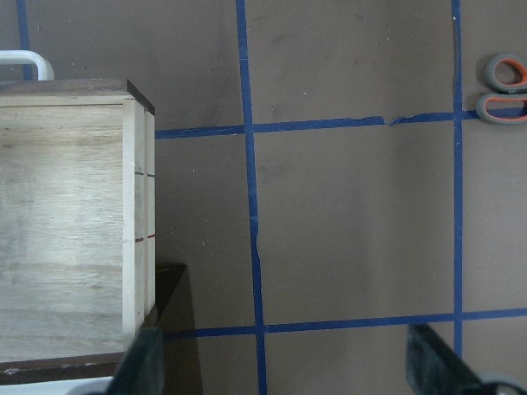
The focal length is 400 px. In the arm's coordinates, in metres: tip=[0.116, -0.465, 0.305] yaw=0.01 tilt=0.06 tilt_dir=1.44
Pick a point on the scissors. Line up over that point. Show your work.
Scissors: at (510, 92)
Where the gripper would land: (262, 226)
Error right in the image ~ 0.278 m
Error up in the image ~ 0.146 m
Image right, in the arm's axes = (cos(yaw), sin(yaw)) = (cos(0.01), sin(0.01)) = (1.000, 0.010)
Image up, in the arm's axes = (-sin(yaw), cos(yaw)) = (-0.010, 1.000)
Move = error right * image right + error up * image up = 0.278 * (1.000, 0.010) + 0.146 * (-0.010, 1.000) = (0.277, 0.149) m
New position = tip + move = (0.116, -0.465) + (0.277, 0.149) = (0.393, -0.316) m
Length of the move = sqrt(0.277**2 + 0.149**2) = 0.315 m
Lined up before the move (within 0.02 m)? 0.315 >= 0.02, so no
